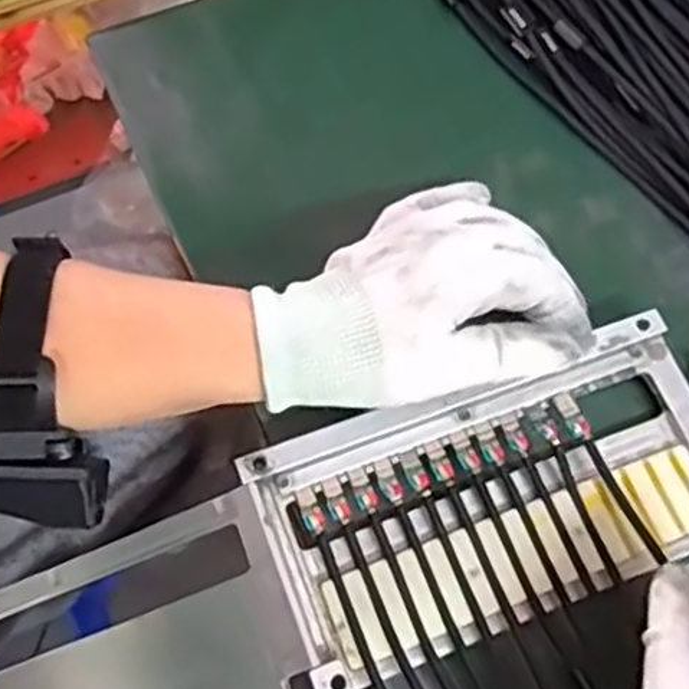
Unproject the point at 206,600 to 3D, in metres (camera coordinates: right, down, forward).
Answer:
(-0.059, 0.106, 0.367)

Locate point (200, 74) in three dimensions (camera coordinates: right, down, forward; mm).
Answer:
(-76, -143, 439)

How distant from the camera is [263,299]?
0.359 m

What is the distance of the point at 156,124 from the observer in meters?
0.419

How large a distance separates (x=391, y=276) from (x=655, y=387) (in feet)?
0.472

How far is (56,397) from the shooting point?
13.30 inches

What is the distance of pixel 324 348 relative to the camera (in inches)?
13.56

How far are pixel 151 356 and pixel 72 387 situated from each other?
35 millimetres

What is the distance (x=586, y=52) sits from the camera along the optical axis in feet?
1.496

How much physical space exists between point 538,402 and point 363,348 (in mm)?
100

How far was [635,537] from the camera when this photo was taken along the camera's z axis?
0.393m

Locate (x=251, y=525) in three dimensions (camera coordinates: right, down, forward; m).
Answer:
(-0.040, 0.074, 0.363)

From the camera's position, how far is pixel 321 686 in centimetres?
34.8

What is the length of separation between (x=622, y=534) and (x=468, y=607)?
2.94 inches

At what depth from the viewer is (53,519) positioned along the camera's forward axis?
0.364m

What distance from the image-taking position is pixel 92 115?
79.2 centimetres

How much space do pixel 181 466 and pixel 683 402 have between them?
0.791 ft
